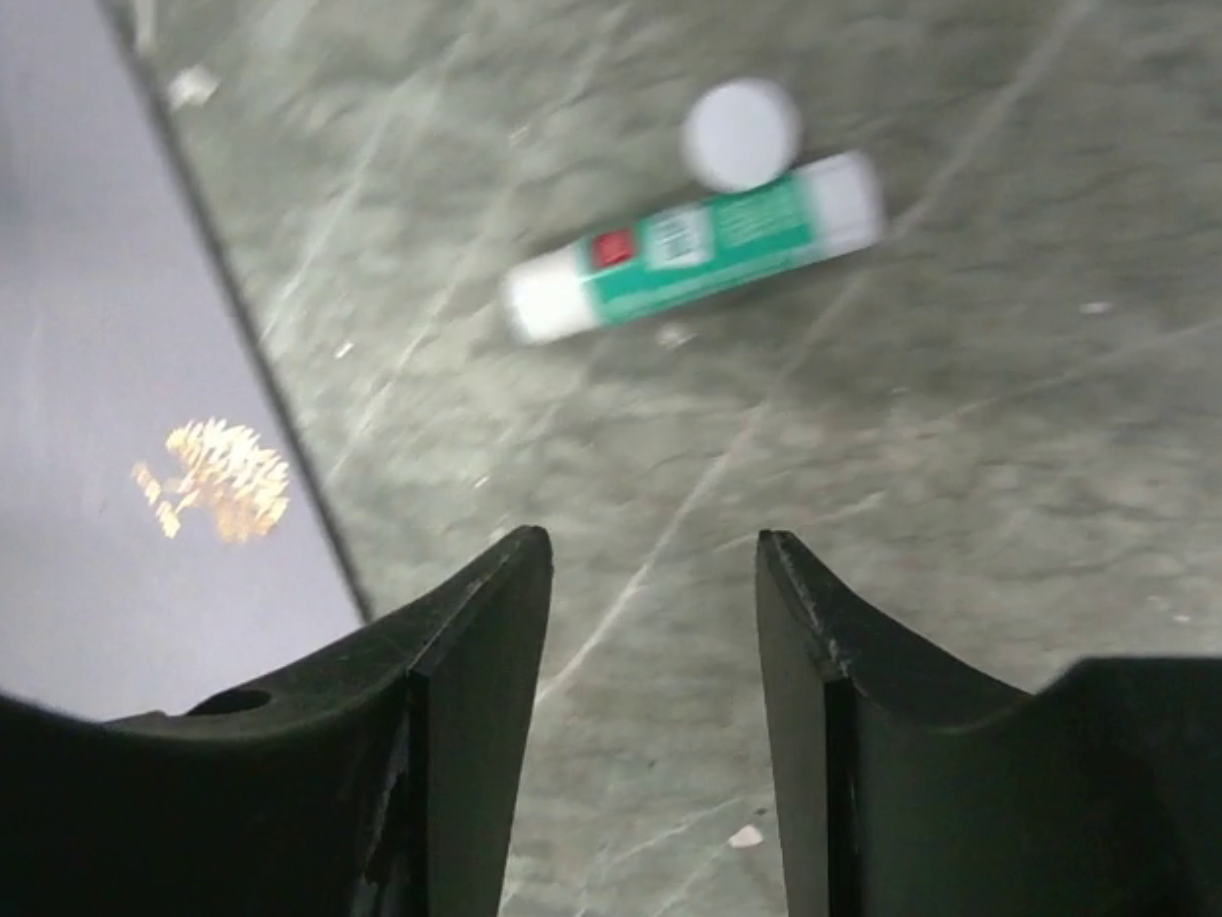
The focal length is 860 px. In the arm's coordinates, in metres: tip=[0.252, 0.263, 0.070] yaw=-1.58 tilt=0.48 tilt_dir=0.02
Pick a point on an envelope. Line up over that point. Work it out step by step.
Envelope: at (20, 365)
Where the gripper would land: (666, 419)
Gap right in the image ≈ -0.149 m
Gap up in the image ≈ 0.016 m
Image right, in the arm's axes = (cos(yaw), sin(yaw)) = (cos(-1.58), sin(-1.58)) = (-0.009, -1.000)
Image up, in the arm's axes = (-sin(yaw), cos(yaw)) = (1.000, -0.009)
Move = gap right × image right + gap up × image up = -0.149 × (-0.009, -1.000) + 0.016 × (1.000, -0.009) = (0.017, 0.149) m
Goal = tip + move = (0.252, 0.263) + (0.017, 0.149) = (0.269, 0.412) m
Length of the move = √(0.017² + 0.149²) = 0.150 m
Lined up to begin with (within 0.02 m)? 0.150 ≥ 0.02, so no
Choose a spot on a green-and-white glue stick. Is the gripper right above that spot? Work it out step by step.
Green-and-white glue stick: at (692, 247)
Where the gripper would land: (666, 419)
Gap right in the image ≈ 0.006 m
Gap up in the image ≈ 0.045 m
Image right, in the arm's axes = (cos(yaw), sin(yaw)) = (cos(-1.58), sin(-1.58)) = (-0.009, -1.000)
Image up, in the arm's axes = (-sin(yaw), cos(yaw)) = (1.000, -0.009)
Move = gap right × image right + gap up × image up = 0.006 × (-0.009, -1.000) + 0.045 × (1.000, -0.009) = (0.045, -0.006) m
Goal = tip + move = (0.252, 0.263) + (0.045, -0.006) = (0.297, 0.257) m
Length of the move = √(0.045² + (-0.006)²) = 0.045 m
Lined up (within 0.02 m)? 0.045 ≥ 0.02, so no
